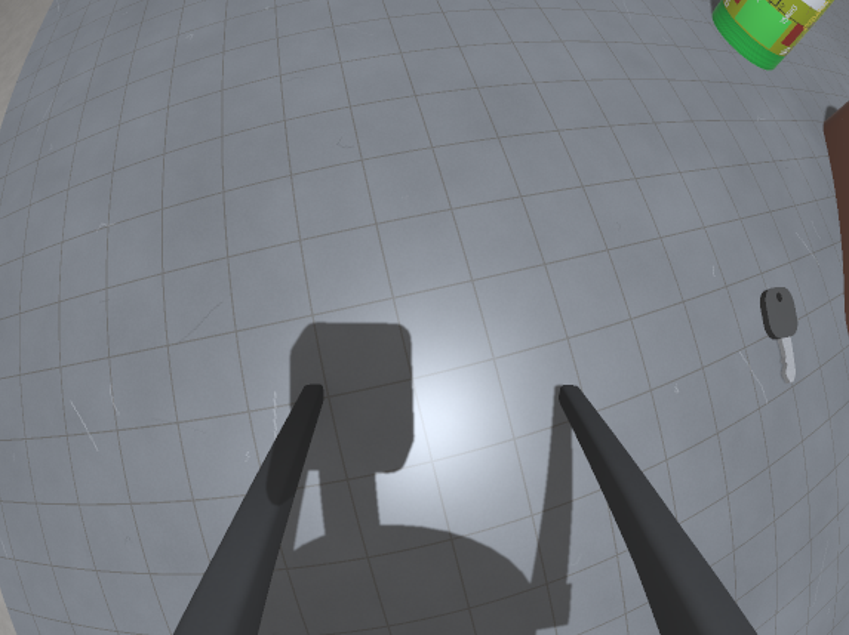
1. Move the jaws to point at the key: how far each way? Roughly is fine. Reply in plain English.
Correction is 5 inches to the right and 0 inches up.
2. Move the jaws to point at point (95, 54): how far each way? Roughly is fine. Reply in plain English.
Correction is 7 inches to the left and 5 inches up.
3. Move the jaws to point at point (397, 39): how far each way? Roughly is fine. Reply in plain English.
Correction is 1 inch to the left and 4 inches up.
4. Move the jaws to point at point (387, 21): how far each way? Roughly is fine. Reply in plain English.
Correction is 1 inch to the left and 5 inches up.
5. What is the projected distance from the fingertips to point (387, 21) along the approach direction? Roughly is fine. Reply in plain English.
3 inches or so.
6. How far ahead of your fingertips is point (95, 54), counting only the way the gripper faces? Roughly is fine. Reply in plain English.
Still 3 inches.
